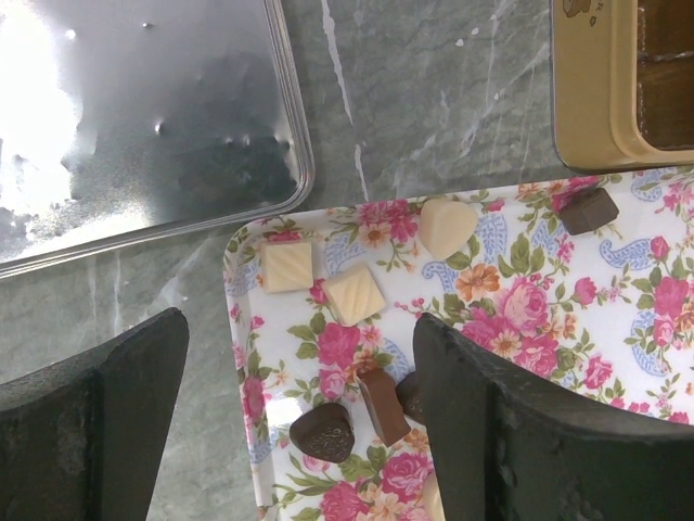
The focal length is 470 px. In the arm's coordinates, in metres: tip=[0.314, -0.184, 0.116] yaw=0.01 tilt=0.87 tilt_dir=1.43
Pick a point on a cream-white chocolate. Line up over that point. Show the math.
Cream-white chocolate: at (448, 216)
Spot straight below the gripper: (275, 293)
Gap right in the image ≈ 0.084 m
Gap up in the image ≈ 0.039 m
Image right, in the arm's axes = (cos(yaw), sin(yaw)) = (cos(0.01), sin(0.01)) = (1.000, 0.010)
Image up, in the arm's axes = (-sin(yaw), cos(yaw)) = (-0.010, 1.000)
Move = gap right × image right + gap up × image up = 0.084 × (1.000, 0.010) + 0.039 × (-0.010, 1.000) = (0.084, 0.040) m
Target = tip + move = (0.314, -0.184) + (0.084, 0.040) = (0.398, -0.144) m
Distance to move = √(0.084² + 0.040²) = 0.093 m
Already lined up (within 0.02 m)? 0.093 ≥ 0.02, so no
